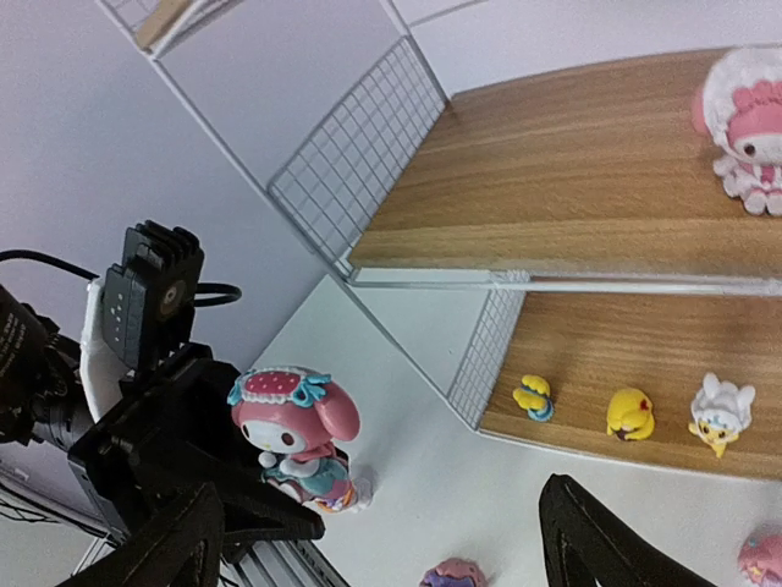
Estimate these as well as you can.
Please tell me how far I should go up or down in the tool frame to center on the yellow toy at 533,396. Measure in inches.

5.4 down

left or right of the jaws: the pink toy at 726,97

right

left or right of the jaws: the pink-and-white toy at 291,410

left

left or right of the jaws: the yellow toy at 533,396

right

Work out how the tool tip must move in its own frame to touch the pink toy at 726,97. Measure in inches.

4.5 right, 4.1 up and 2.0 forward

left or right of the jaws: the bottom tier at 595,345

right

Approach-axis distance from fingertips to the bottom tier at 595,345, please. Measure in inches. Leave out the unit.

9.8

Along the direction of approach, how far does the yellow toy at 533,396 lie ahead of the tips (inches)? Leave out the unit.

7.7

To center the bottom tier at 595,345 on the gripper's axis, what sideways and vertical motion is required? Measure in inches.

8.3 right and 4.8 down

